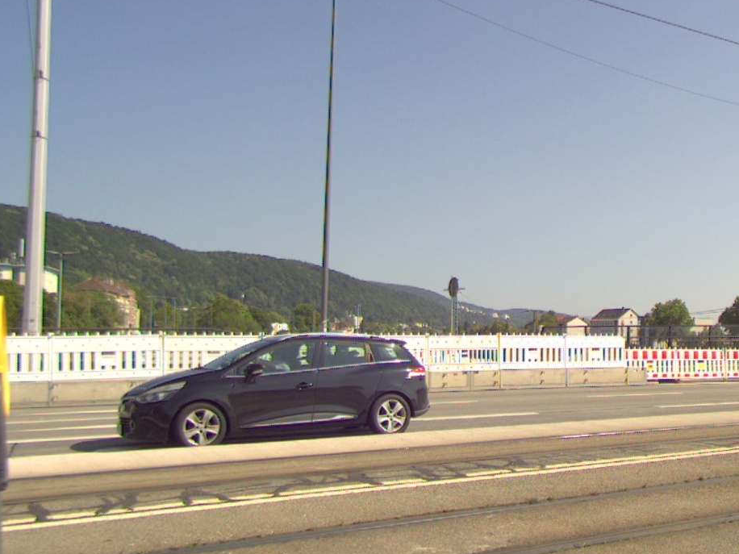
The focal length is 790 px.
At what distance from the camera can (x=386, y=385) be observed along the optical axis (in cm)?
1164

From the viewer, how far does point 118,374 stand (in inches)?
724

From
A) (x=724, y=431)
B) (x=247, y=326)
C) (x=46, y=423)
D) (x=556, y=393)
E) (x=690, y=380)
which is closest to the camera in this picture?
(x=724, y=431)

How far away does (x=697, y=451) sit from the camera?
303 inches

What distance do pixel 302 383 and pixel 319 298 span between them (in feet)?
40.7

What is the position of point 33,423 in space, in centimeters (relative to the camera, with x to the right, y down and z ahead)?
(-511, 221, 1331)

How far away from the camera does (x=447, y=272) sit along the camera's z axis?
24.6 metres

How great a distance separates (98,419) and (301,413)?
4.44 meters

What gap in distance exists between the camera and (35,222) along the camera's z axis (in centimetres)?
2075

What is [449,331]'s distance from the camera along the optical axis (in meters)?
21.2

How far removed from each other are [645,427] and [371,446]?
12.0 feet

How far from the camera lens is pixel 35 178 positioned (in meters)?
20.7

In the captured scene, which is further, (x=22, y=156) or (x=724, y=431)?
(x=22, y=156)

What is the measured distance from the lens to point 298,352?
11.4 metres

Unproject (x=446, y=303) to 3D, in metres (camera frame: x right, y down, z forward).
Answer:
(2.39, 0.80, 24.45)

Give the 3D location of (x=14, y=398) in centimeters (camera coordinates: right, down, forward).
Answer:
(-715, 243, 1770)

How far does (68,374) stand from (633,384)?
44.0 ft

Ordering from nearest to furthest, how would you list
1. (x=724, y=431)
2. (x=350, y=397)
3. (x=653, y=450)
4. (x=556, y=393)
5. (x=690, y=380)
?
(x=653, y=450), (x=724, y=431), (x=350, y=397), (x=556, y=393), (x=690, y=380)

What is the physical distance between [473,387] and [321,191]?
731 centimetres

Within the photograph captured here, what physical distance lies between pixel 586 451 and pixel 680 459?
1.06 m

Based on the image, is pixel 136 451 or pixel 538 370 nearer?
pixel 136 451

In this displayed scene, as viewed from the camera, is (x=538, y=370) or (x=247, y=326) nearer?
(x=247, y=326)

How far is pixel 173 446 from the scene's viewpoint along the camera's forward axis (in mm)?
9006
